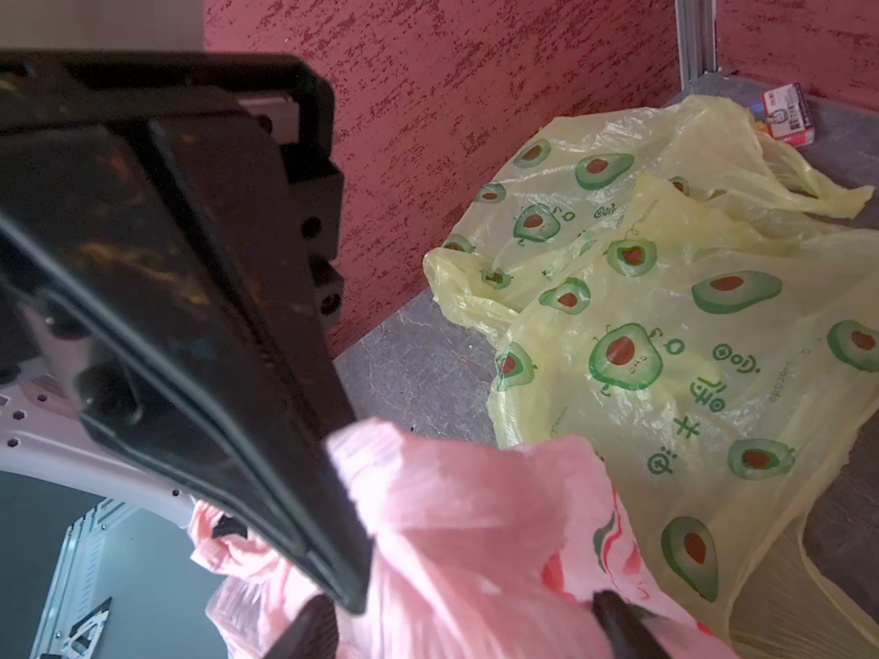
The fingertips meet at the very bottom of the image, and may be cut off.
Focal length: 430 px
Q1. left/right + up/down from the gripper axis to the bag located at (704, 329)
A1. The gripper should go 214 mm right and 46 mm down.

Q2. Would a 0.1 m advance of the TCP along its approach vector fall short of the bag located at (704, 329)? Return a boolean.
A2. True

